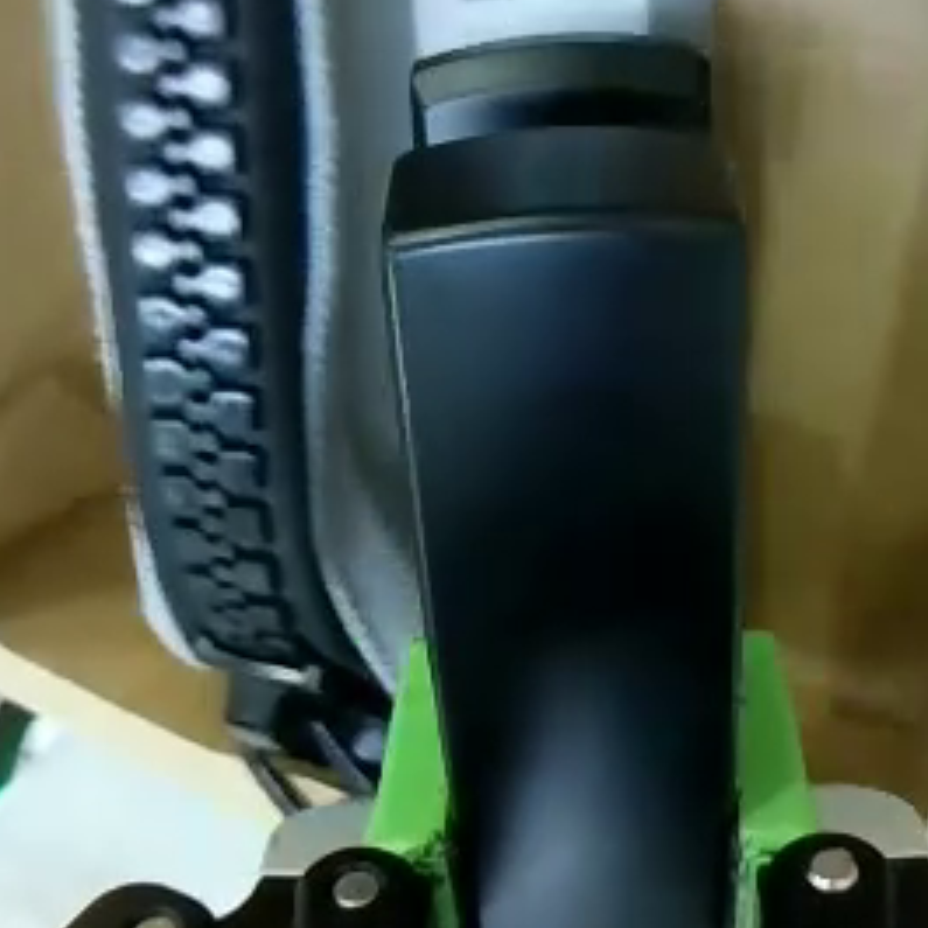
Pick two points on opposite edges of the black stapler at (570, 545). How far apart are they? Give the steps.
Physical size ≈ 2.7 cm
Endpoints: (417, 555), (735, 536)
Apparent size = √((735 - 417)² + (555 - 536)²) = 319 px
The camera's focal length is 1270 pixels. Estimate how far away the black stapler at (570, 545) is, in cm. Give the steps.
Depth = focal length × physical size / apparent size = 1270 × 2.7 / 319 = 10.7 cm
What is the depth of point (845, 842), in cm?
10.5
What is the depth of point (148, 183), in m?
0.150
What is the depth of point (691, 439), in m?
0.103
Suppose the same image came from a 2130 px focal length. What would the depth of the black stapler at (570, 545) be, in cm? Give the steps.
Depth = focal length × physical size / apparent size = 2130 × 2.7 / 319 = 18.0 cm
